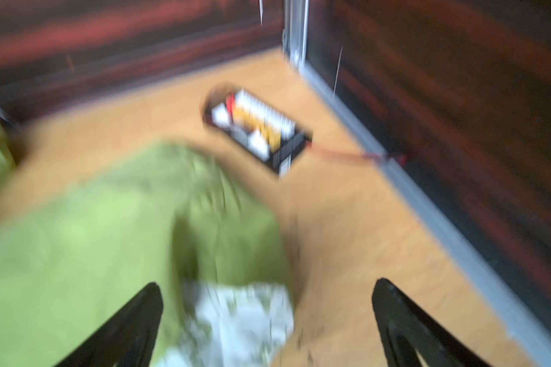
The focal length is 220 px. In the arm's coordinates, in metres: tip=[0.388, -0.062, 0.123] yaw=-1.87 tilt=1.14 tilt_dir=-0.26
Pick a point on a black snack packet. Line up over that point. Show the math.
Black snack packet: at (256, 126)
Spot straight below the gripper: (272, 319)
Offset right in the image ≈ -0.013 m
Offset up in the image ≈ 0.188 m
Image right, in the arm's axes = (cos(yaw), sin(yaw)) = (cos(-1.87), sin(-1.87)) = (-0.295, -0.956)
Image up, in the arm's axes = (-sin(yaw), cos(yaw)) = (0.956, -0.295)
Move = offset right × image right + offset up × image up = -0.013 × (-0.295, -0.956) + 0.188 × (0.956, -0.295) = (0.184, -0.043) m
Goal = tip + move = (0.388, -0.062) + (0.184, -0.043) = (0.572, -0.105) m
Length of the move = √(0.184² + (-0.043)²) = 0.189 m
Already lined up (within 0.02 m)? 0.189 ≥ 0.02, so no
